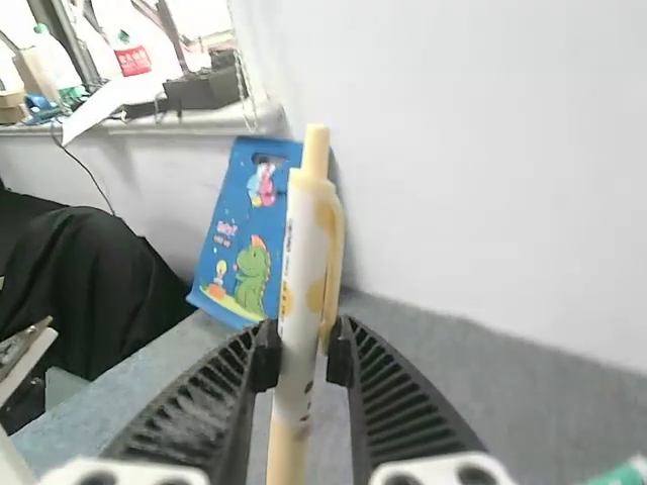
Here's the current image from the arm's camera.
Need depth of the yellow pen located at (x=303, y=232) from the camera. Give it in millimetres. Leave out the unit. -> 117
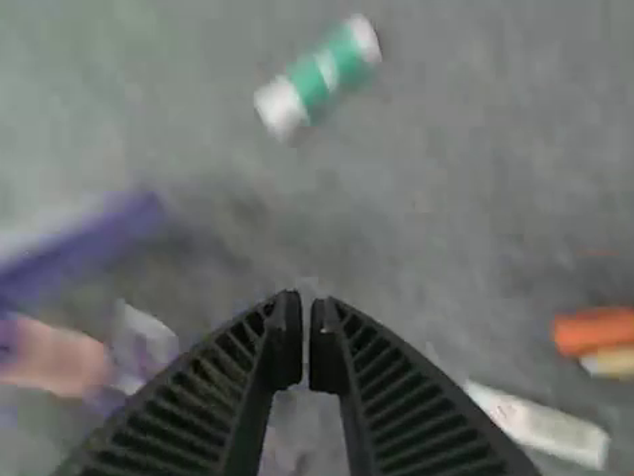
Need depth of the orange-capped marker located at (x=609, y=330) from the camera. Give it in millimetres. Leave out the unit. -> 263
